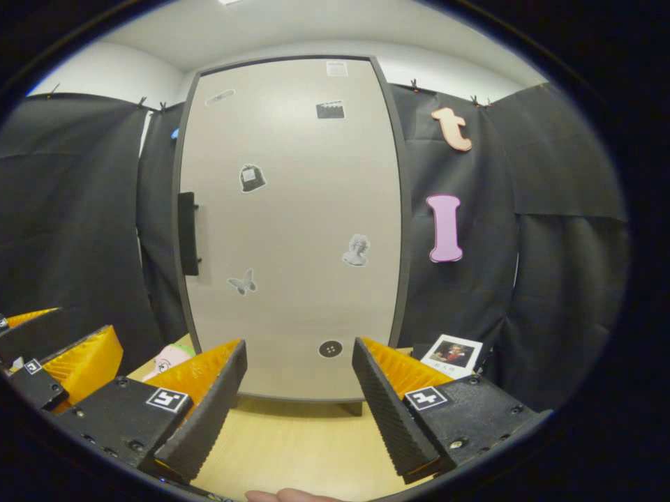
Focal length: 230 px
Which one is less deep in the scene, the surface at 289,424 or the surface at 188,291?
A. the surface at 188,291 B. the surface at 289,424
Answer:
A
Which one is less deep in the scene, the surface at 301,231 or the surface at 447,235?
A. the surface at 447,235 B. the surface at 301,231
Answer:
B
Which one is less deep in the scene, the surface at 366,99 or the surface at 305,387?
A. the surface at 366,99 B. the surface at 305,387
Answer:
A
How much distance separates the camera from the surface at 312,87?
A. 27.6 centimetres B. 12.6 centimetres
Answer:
A
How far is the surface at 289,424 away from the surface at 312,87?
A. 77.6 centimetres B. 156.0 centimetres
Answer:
A
